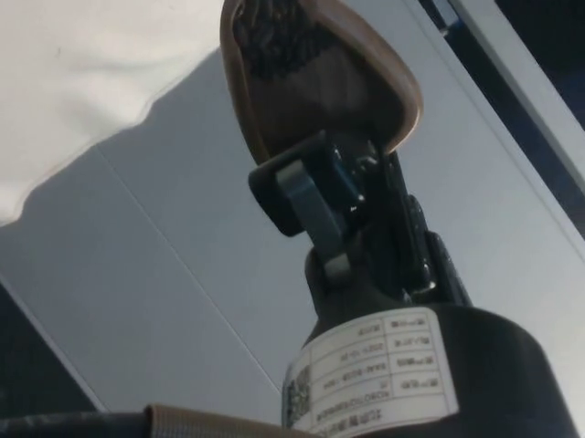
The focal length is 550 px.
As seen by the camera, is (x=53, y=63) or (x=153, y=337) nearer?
(x=53, y=63)

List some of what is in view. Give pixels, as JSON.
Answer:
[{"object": "brown cup", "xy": [315, 91]}]

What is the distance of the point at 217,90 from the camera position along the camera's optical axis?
1333 mm

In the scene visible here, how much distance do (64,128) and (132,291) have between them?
2.964ft

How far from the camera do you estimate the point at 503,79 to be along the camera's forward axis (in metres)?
1.504

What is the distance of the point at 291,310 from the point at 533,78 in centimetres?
87.9

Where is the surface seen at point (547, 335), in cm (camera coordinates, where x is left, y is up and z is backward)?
(-58.3, -24.6, -129.2)

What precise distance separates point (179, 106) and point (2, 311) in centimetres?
75.3

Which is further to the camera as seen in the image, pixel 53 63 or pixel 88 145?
pixel 88 145

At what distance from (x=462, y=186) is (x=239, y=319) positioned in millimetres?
630

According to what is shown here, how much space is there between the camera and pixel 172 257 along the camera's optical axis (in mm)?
1427

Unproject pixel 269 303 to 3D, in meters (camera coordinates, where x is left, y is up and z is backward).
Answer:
(0.063, -0.187, -1.390)

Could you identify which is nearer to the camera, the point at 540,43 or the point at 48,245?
the point at 48,245

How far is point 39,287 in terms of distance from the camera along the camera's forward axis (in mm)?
1497

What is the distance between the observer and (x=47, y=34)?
42.4 centimetres

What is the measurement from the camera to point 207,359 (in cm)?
144.0

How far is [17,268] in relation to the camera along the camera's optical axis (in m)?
1.494

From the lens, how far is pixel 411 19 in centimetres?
120.6
